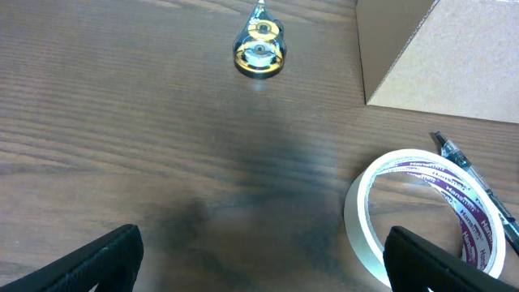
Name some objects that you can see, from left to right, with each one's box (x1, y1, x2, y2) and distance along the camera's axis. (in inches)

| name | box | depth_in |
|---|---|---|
| white tape roll | [344, 149, 506, 286] | 6.2 |
| cardboard box | [357, 0, 519, 123] | 6.7 |

